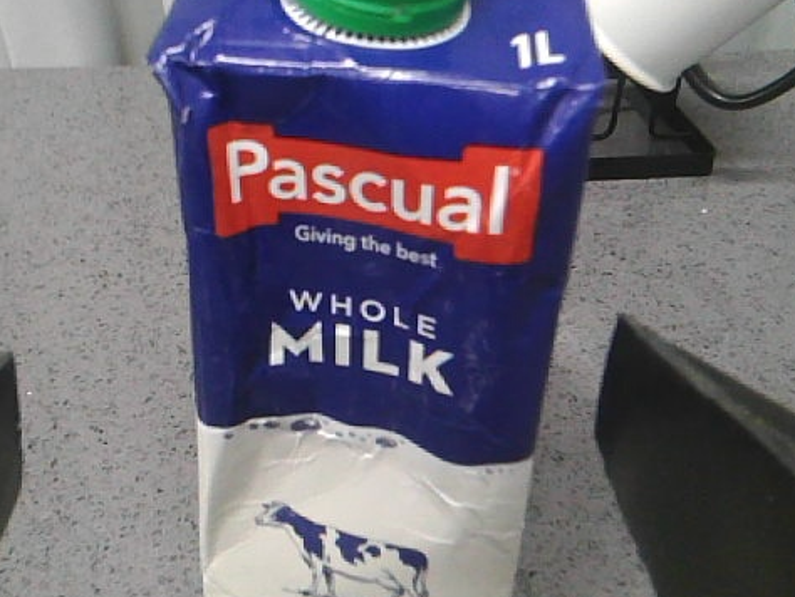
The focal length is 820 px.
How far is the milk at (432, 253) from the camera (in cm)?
14.1
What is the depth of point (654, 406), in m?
0.091
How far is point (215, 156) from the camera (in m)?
0.137
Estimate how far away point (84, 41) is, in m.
0.612
